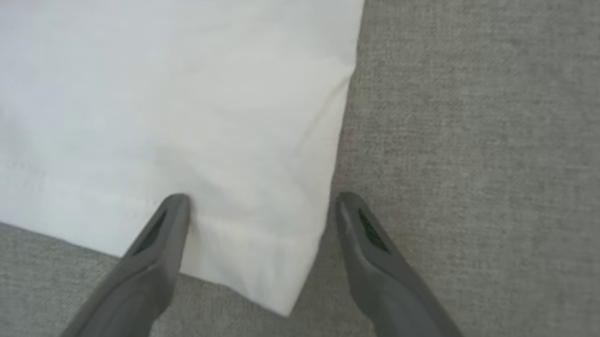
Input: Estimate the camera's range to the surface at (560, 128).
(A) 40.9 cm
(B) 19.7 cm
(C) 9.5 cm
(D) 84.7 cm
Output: C
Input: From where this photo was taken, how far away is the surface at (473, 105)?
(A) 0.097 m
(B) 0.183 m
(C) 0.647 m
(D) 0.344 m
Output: A
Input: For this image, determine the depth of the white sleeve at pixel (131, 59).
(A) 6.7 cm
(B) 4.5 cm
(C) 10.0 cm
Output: C
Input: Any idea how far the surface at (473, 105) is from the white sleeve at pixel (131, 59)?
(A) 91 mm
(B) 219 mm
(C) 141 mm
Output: A
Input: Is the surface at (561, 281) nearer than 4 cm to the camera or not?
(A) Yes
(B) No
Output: B
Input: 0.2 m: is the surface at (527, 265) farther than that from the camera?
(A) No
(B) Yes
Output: A
